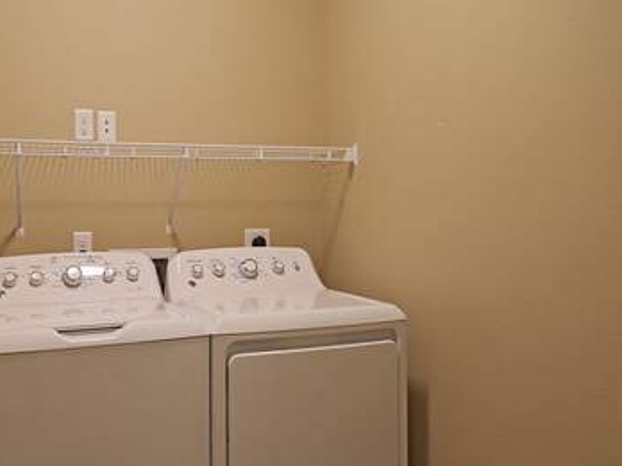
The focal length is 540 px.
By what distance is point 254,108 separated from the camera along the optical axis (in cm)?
230

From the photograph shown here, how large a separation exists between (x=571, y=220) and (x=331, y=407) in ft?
2.50

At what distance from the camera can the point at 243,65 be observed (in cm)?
228

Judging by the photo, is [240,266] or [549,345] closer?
[549,345]

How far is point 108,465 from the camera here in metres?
1.24

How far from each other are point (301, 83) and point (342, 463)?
1.57 metres

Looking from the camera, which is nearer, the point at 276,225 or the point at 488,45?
the point at 488,45

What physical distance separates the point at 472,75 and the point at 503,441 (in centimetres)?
102

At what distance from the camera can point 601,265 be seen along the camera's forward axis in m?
1.33

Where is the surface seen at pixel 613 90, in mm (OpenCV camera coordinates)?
(619, -293, 1327)

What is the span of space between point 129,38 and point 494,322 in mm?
1613

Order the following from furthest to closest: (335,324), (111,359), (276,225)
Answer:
1. (276,225)
2. (335,324)
3. (111,359)

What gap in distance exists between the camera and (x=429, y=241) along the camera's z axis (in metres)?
1.82

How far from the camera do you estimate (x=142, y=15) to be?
2.07 meters

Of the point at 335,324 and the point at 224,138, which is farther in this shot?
the point at 224,138

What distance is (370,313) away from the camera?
1653 millimetres

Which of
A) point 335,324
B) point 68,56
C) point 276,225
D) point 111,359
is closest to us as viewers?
point 111,359

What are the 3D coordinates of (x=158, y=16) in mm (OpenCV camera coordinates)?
(-605, -837, 2106)

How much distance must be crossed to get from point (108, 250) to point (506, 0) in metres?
1.46

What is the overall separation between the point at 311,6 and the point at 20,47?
4.02 feet

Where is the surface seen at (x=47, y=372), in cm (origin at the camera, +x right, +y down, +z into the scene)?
(-64, 34, 120)

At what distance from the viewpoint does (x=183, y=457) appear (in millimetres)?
1336

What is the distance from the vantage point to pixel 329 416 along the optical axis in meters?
1.54
